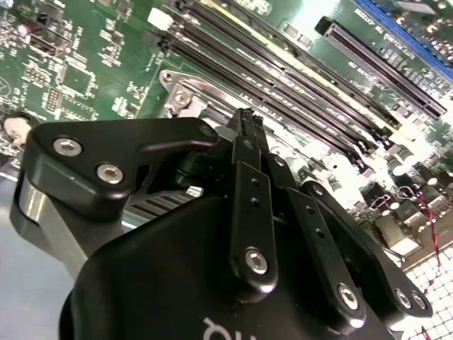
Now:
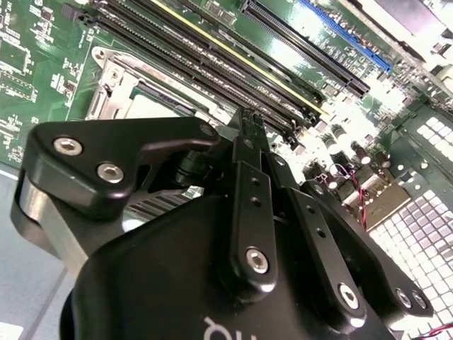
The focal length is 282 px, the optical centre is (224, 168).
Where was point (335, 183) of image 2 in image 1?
[397, 204]
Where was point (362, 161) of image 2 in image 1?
[429, 182]
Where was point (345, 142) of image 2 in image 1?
[411, 163]
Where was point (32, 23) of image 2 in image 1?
[101, 48]
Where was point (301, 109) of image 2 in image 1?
[369, 131]
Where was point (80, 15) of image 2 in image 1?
[159, 41]
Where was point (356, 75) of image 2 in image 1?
[432, 96]
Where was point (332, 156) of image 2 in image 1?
[395, 176]
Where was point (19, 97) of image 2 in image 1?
[78, 120]
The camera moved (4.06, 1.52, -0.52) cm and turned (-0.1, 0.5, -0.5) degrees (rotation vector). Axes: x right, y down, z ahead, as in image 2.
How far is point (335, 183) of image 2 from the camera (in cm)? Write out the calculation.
Same point in image 1: (397, 204)
Lens distortion: small
With the camera's turn undone = (397, 204) rotated by (0.1, -0.5, 0.5) degrees = (393, 205)
Shift in x = 393 − 335 = 58 px
Pixels from centre = 393 − 224 = 169 px
Depth = (focal length × move right − pixels from centre × move ahead) ÷ shift = (282 × 4.06 − 169 × (-0.52)) ÷ 58 = (1144.92 − (-87.88)) ÷ 58 = 1232.8 ÷ 58 = 21.3 cm
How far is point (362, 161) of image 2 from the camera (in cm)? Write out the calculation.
Same point in image 1: (429, 182)
Lens distortion: small
With the camera's turn undone = (429, 182) rotated by (0.1, -0.5, 0.5) degrees = (425, 183)
Shift in x = 425 − 362 = 63 px
Pixels from centre = 425 − 224 = 201 px
Depth = (focal length × move right − pixels from centre × move ahead) ÷ shift = (282 × 4.06 − 201 × (-0.52)) ÷ 63 = (1144.92 − (-104.52)) ÷ 63 = 1249.44 ÷ 63 = 19.8 cm
